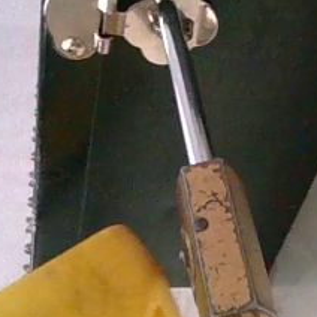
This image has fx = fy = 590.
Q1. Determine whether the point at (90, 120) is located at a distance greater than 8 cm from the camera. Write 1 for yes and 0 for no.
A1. 1

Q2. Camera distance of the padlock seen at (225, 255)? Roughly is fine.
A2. 9 cm

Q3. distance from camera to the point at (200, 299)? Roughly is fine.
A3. 9 cm

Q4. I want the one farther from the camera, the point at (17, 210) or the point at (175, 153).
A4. the point at (17, 210)

